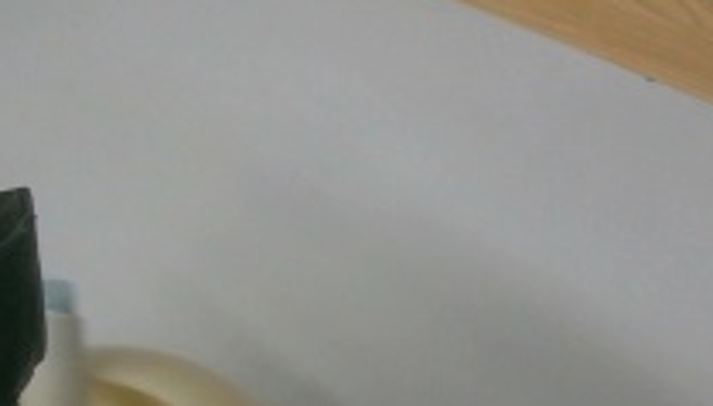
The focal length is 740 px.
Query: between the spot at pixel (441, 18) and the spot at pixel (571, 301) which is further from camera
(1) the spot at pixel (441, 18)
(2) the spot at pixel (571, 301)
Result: (1) the spot at pixel (441, 18)
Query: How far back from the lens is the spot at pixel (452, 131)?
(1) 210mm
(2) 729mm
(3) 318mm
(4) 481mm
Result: (3) 318mm
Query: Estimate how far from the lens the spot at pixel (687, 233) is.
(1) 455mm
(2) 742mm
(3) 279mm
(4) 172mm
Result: (3) 279mm
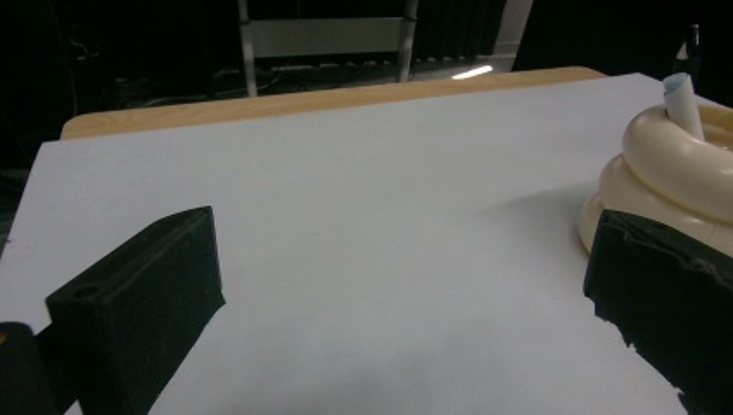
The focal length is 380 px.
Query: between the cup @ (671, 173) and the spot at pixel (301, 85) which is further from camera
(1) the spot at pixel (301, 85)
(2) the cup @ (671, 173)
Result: (1) the spot at pixel (301, 85)
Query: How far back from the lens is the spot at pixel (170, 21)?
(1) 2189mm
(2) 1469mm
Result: (2) 1469mm
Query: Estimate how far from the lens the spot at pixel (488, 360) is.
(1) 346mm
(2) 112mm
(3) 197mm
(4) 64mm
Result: (3) 197mm
